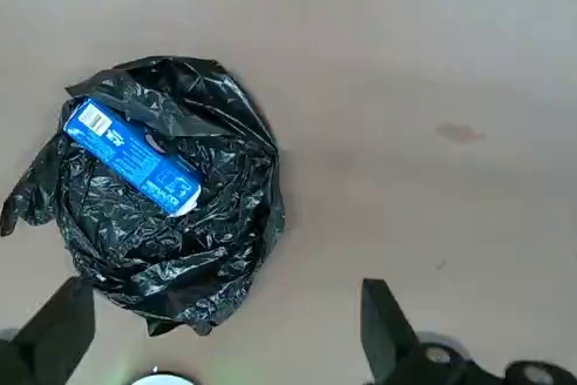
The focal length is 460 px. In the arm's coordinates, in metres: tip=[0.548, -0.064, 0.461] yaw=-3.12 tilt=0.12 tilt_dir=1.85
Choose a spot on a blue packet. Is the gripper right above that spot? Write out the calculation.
Blue packet: pixel (123, 143)
Going straight down, the gripper lands at: (242, 94)
Offset right in the image ≈ -0.146 m
Offset up in the image ≈ -0.055 m
Image right, in the arm's axes = (cos(yaw), sin(yaw)) = (cos(-3.12), sin(-3.12)) = (-1.000, -0.022)
Image up, in the arm's axes = (-sin(yaw), cos(yaw)) = (0.022, -1.000)
Move = offset right * image right + offset up * image up = -0.146 * (-1.000, -0.022) + (-0.055) * (0.022, -1.000) = (0.145, 0.058) m
New position = tip + move = (0.548, -0.064) + (0.145, 0.058) = (0.693, -0.006) m
Length of the move = sqrt(0.145^2 + 0.058^2) = 0.156 m
Lined up (within 0.02 m)? 0.156 >= 0.02, so no
